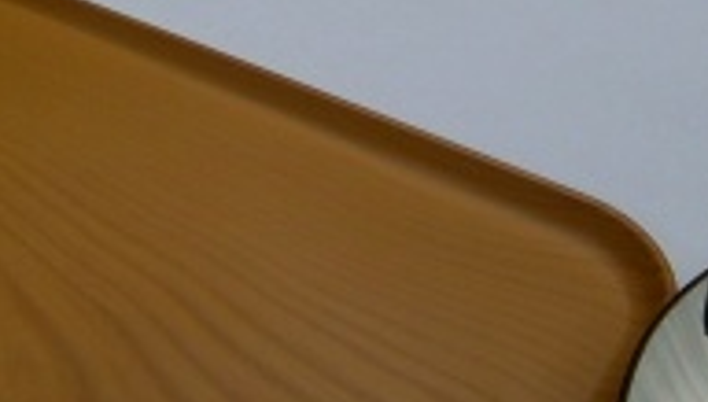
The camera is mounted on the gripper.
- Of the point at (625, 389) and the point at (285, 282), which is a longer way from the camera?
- The point at (285, 282) is deeper.
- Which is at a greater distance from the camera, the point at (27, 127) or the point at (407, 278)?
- The point at (27, 127), I'd say.
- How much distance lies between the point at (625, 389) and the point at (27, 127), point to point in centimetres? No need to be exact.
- Roughly 22cm.
